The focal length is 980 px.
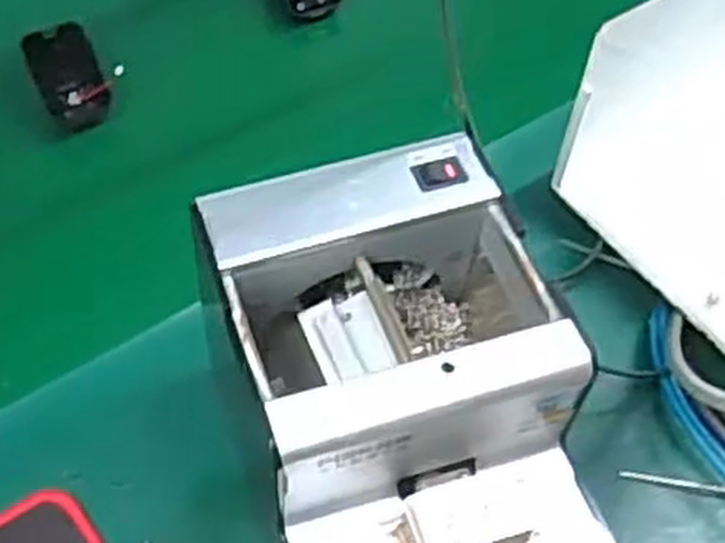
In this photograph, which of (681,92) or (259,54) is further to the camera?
(259,54)

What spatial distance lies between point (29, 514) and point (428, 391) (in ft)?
0.757

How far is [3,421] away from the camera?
504 mm

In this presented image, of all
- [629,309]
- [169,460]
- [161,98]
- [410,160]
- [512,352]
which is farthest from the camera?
[161,98]

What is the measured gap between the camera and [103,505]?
47.6cm

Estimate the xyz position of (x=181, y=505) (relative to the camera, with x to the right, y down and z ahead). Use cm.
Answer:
(-9.0, 11.6, 47.7)

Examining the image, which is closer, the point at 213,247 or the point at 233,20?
the point at 213,247

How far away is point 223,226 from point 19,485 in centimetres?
19.1

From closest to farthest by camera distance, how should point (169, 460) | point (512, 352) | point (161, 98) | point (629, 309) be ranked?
point (512, 352) < point (169, 460) < point (629, 309) < point (161, 98)

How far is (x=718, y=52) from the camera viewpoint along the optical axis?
52.5cm

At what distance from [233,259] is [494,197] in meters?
0.112

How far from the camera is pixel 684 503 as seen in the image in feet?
1.665

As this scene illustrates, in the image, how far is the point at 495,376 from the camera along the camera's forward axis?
36.8 centimetres

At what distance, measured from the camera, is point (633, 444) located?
51.6 centimetres

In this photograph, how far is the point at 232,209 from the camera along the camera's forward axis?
40.3 centimetres

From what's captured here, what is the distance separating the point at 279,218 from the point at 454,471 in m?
0.128

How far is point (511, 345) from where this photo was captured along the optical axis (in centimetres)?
37.7

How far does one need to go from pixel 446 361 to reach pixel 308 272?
0.076 meters

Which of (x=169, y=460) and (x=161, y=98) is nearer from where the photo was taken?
(x=169, y=460)

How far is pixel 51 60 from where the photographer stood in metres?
0.625

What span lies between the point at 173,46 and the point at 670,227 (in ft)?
1.142

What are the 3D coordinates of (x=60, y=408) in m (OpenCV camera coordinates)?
(-0.161, 0.073, 0.506)

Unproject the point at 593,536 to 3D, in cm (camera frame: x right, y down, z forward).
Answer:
(9.1, 10.5, 39.8)
